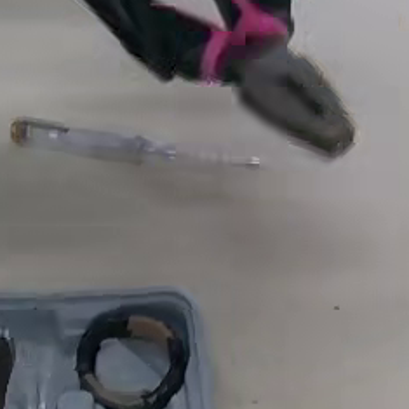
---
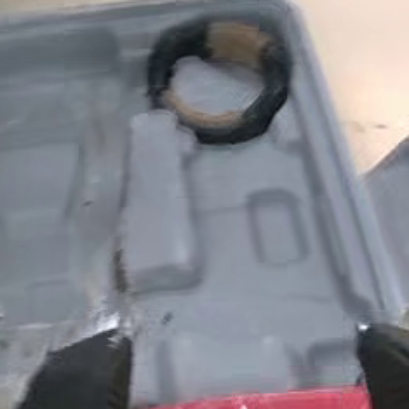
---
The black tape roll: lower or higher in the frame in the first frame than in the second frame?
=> lower
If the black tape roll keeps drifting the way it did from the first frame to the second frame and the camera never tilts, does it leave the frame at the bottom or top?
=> top
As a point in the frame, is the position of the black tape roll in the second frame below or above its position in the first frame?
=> above
